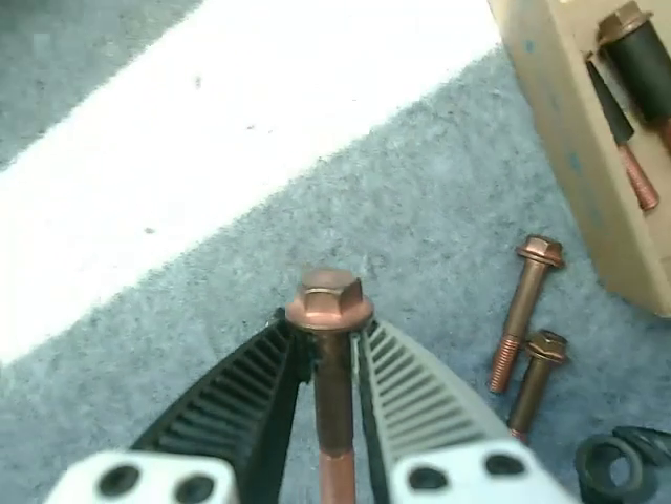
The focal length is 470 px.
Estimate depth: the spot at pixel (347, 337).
12.1 centimeters.
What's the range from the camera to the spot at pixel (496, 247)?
21.6 centimeters.
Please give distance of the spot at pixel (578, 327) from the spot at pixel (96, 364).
23.5 centimeters.
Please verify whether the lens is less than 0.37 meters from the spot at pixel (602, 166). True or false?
True.
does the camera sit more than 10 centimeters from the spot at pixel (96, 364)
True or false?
True.
